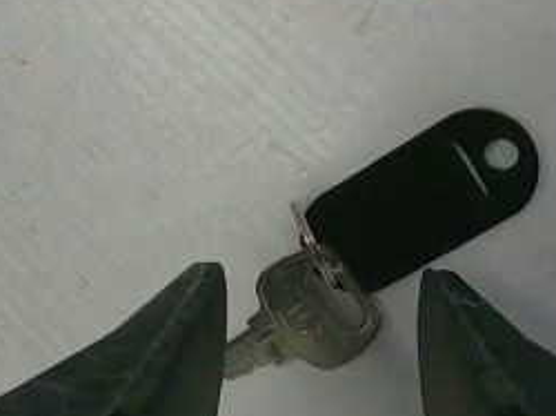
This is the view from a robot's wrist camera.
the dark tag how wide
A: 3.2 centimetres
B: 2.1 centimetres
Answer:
B
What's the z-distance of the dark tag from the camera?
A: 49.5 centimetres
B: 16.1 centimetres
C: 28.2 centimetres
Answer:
B
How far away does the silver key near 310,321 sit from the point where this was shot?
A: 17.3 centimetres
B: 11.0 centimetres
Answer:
A
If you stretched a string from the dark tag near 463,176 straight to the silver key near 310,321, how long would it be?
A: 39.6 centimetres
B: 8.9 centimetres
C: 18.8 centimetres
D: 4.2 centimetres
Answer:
D
